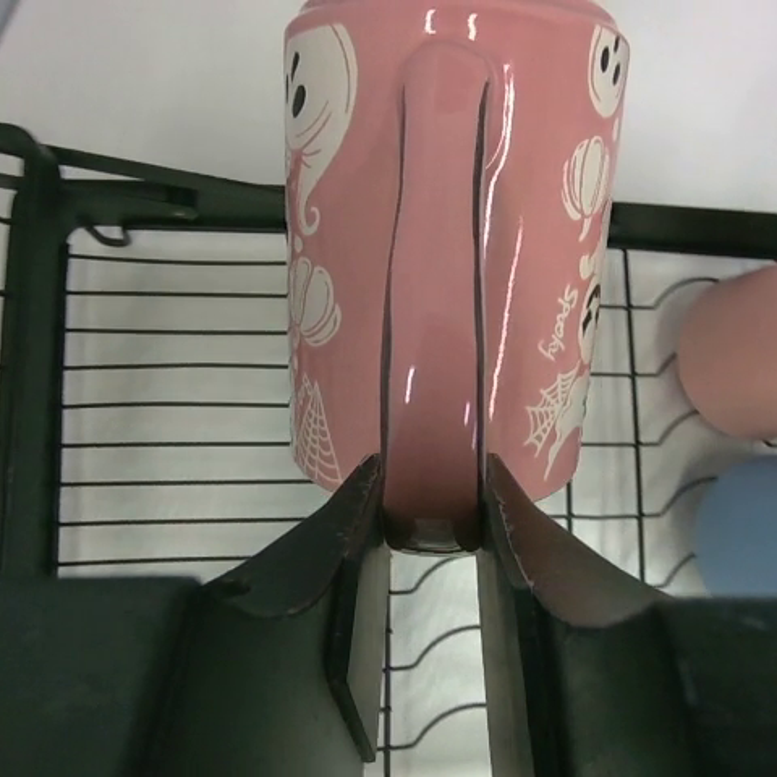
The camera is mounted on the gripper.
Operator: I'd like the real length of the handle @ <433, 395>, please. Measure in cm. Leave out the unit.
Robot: 11
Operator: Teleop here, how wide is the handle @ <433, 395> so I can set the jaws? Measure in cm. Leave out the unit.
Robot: 2
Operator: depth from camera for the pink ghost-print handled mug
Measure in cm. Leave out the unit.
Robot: 13
